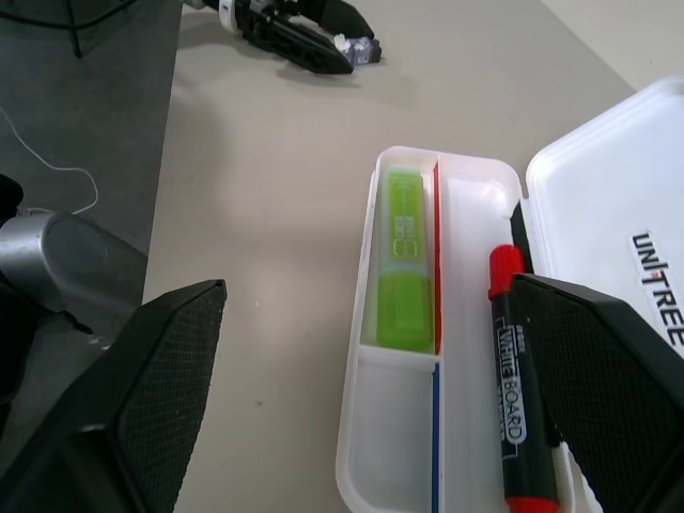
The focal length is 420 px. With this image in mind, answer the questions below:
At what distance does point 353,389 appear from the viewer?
0.599ft

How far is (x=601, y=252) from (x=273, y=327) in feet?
0.524

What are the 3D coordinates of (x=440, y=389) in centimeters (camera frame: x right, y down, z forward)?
(4.4, 5.7, 18.1)

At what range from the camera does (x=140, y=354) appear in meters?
0.064

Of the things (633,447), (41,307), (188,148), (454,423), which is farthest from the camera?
(41,307)

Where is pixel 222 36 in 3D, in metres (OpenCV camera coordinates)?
(-0.104, -0.197, 0.376)

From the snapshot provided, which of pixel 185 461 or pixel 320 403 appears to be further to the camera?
pixel 320 403

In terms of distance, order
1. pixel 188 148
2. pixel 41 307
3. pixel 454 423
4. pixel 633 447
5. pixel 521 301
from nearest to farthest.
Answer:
pixel 633 447, pixel 521 301, pixel 454 423, pixel 188 148, pixel 41 307

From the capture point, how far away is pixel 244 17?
0.339m

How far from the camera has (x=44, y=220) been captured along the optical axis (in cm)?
35.2

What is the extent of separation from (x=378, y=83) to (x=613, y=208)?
207 millimetres

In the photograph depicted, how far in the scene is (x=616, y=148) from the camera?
215 mm

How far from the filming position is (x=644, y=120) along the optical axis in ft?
0.680

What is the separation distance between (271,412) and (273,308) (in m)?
0.052

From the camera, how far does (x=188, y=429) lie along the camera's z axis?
0.076 m

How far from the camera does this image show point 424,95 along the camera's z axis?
335 millimetres

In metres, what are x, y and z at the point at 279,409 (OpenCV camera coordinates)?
(-0.025, 0.066, 0.183)

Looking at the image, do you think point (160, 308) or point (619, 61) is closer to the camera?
point (160, 308)

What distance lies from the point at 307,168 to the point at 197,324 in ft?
0.679

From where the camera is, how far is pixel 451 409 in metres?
0.181

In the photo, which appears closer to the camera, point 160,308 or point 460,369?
point 160,308

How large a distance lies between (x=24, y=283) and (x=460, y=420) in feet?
1.160

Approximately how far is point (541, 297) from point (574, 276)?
5.35 inches
